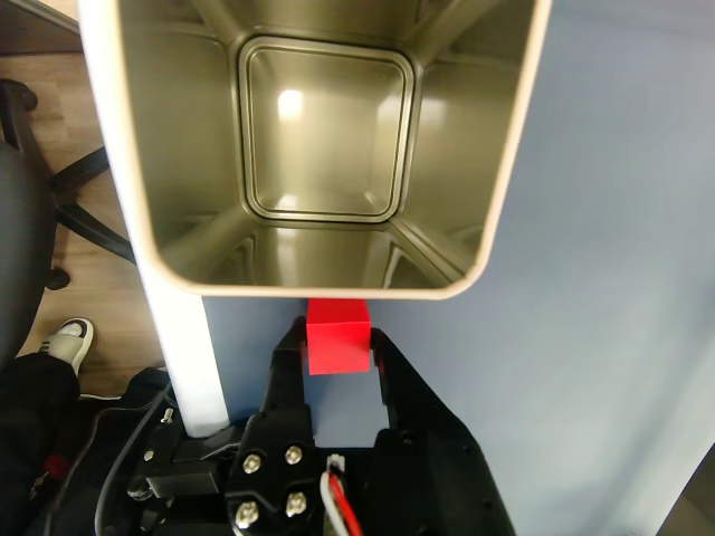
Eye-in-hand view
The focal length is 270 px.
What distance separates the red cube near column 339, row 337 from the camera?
~13.5 centimeters
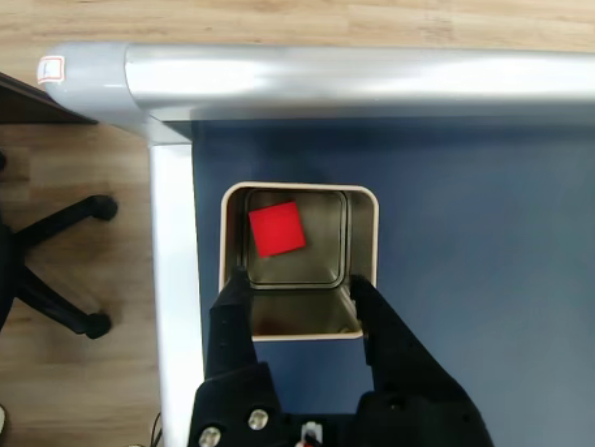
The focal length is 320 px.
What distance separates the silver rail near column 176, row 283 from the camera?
~23.7 centimeters
